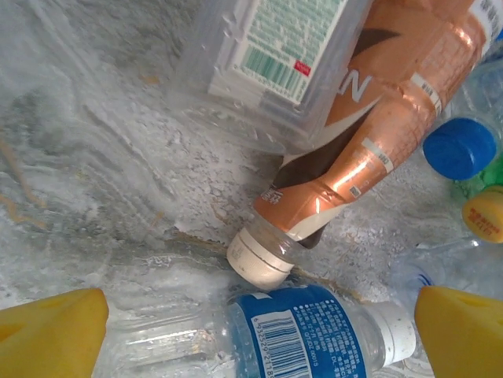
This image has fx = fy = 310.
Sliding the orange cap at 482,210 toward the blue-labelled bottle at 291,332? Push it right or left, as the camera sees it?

left

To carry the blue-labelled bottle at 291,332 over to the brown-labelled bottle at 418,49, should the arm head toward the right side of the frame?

yes

